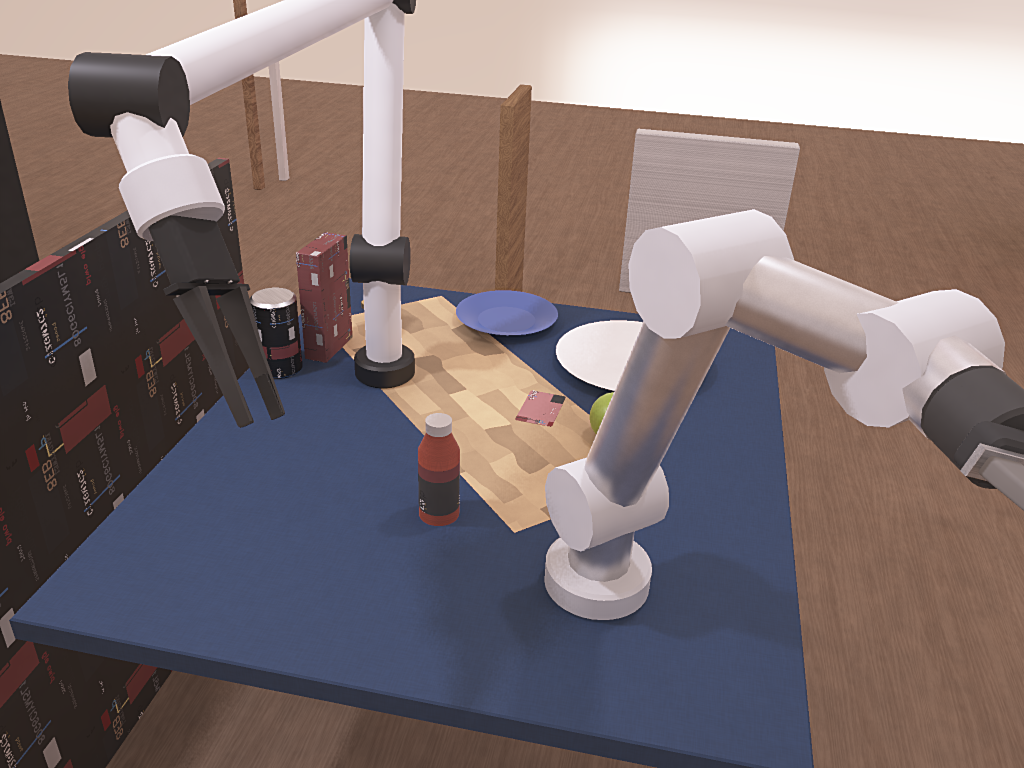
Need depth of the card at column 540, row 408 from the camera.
About 1.30 m from the camera.
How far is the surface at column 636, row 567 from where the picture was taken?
It's roughly 0.97 m from the lens.
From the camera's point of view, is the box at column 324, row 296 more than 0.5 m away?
yep
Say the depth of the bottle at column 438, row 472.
Somewhere near 1.03 m.
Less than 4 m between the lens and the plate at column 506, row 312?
yep
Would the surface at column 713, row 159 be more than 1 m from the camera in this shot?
yep
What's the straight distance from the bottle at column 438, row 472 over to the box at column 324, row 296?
Best guess: 0.44 m.
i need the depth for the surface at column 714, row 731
The surface at column 714, row 731 sits about 0.83 m away.
